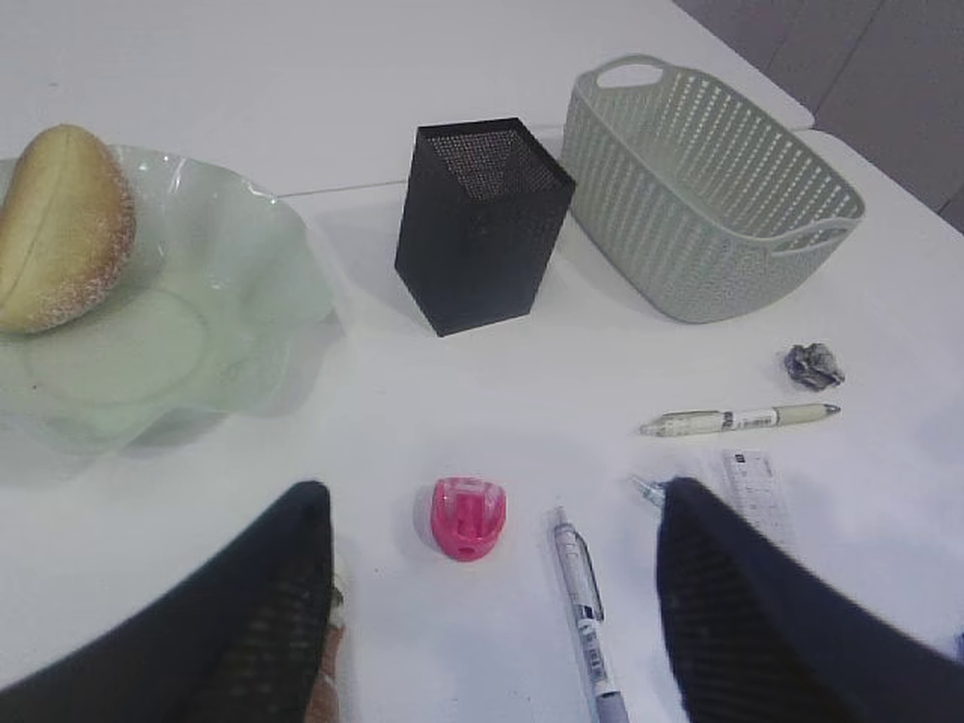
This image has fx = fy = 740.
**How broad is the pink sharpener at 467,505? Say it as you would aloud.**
Four centimetres.

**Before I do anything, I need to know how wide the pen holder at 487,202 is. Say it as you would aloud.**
Ten centimetres.

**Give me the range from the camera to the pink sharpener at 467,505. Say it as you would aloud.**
Thirty-seven centimetres.

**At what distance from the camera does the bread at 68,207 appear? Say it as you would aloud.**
Thirty-eight centimetres.

